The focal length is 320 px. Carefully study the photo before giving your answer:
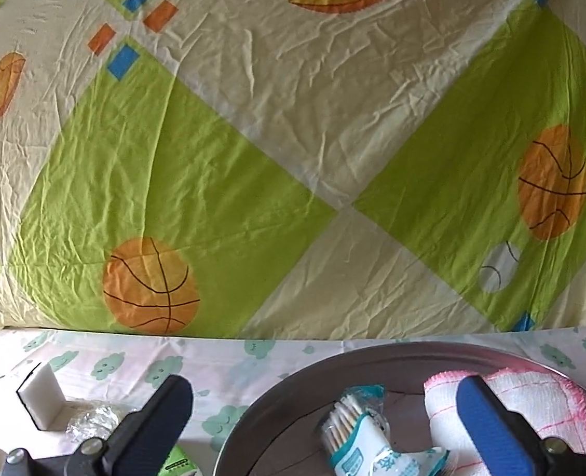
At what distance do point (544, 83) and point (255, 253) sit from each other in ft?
1.475

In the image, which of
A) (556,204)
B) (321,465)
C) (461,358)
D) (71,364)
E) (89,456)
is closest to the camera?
(89,456)

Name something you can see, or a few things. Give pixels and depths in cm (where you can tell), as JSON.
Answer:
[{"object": "white sponge", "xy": [40, 392]}, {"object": "round metal basin", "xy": [229, 452], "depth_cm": 15.0}, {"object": "basketball-print sheet", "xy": [281, 140], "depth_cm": 32.7}]

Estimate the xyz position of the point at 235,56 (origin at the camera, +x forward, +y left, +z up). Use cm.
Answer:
(30.8, 6.7, 20.3)

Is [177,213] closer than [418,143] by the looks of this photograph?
No

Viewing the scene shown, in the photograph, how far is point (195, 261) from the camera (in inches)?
14.35

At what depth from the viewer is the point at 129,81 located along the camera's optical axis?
31.7 cm

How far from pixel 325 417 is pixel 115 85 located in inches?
16.68

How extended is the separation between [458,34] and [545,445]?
40.5cm

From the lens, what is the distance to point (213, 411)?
0.876ft

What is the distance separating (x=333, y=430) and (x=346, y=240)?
0.221 m

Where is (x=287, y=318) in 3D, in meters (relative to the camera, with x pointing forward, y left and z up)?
(0.401, 0.008, -0.104)

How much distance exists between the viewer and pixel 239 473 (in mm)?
160

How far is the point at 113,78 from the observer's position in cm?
31.7

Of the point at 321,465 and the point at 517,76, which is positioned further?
the point at 517,76

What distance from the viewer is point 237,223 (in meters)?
0.351

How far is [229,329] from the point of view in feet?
1.340

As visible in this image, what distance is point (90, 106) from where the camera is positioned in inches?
12.78
